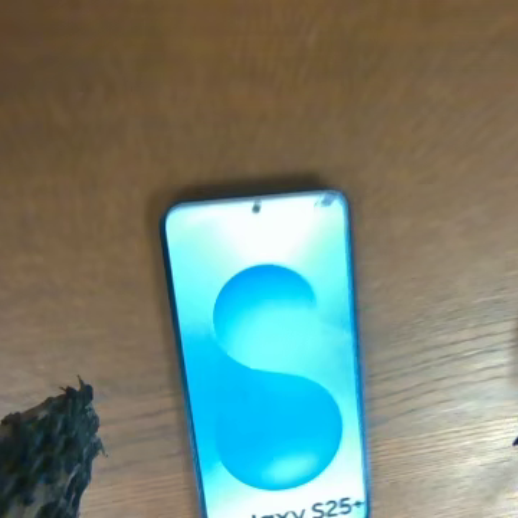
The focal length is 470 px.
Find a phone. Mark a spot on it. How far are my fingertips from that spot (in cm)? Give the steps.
Where the fingertips would meet: pixel (315, 425), depth ≈ 9.5 cm
Phone: pixel (256, 249), depth ≈ 18.7 cm
Ahead = object depth - fingertip depth = 18.7 - 9.5 = 9.2 cm
Right of the fingertips ≈ -2.4 cm
Down from the fingertips ≈ -3.8 cm
Distance = √(ahead² + right² + down²) = √(9.2² + (-2.4)² + (-3.8)²) = 10.2 cm
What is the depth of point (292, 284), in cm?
19.2
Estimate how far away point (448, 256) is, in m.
0.212
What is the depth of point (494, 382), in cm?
22.8
